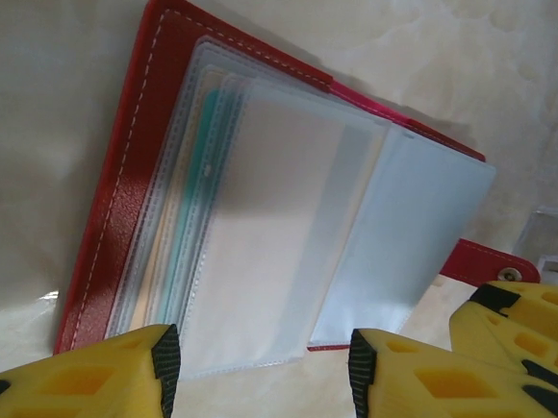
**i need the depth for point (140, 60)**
Approximately 8.2 centimeters.

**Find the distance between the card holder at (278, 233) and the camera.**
Approximately 11.7 centimeters.

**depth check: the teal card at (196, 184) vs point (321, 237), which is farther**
Point (321, 237).

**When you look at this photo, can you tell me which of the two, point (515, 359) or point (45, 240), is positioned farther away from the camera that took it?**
Point (515, 359).

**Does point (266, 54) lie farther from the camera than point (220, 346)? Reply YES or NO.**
NO.

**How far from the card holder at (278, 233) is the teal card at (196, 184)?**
Approximately 3.2 centimeters.

